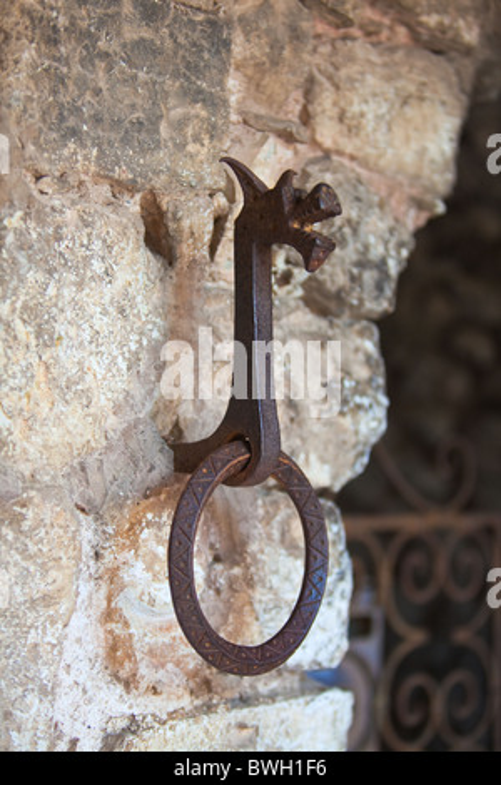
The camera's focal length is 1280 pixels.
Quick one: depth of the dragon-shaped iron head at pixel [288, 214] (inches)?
32.3 in.
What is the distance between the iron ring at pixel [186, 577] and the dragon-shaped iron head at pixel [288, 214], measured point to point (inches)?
9.4 in.
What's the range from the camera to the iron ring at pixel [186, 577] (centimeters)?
80.4 cm.
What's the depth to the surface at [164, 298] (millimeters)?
888 mm.
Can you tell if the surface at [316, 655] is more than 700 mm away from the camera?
Yes.
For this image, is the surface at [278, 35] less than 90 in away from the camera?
Yes.
